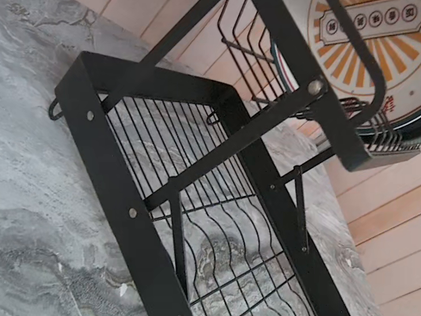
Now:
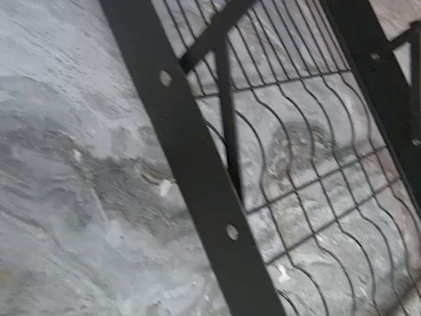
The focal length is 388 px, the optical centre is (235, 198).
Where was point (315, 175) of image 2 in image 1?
[233, 275]
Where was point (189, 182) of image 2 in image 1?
[145, 284]
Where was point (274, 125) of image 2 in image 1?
[201, 237]
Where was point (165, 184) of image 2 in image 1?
[123, 286]
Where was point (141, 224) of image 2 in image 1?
out of view
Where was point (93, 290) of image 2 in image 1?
out of view
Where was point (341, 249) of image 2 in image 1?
out of view
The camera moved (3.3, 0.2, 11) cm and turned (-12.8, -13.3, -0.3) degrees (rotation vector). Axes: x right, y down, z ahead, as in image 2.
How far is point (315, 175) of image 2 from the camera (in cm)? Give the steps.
Same point in image 1: (233, 275)
Lens distortion: small, but non-square pixels can throw off triangulation
Depth: about 38.2 cm
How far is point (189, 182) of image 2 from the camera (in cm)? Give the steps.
Same point in image 1: (145, 284)
Lens distortion: small, but non-square pixels can throw off triangulation
Depth: about 24.5 cm
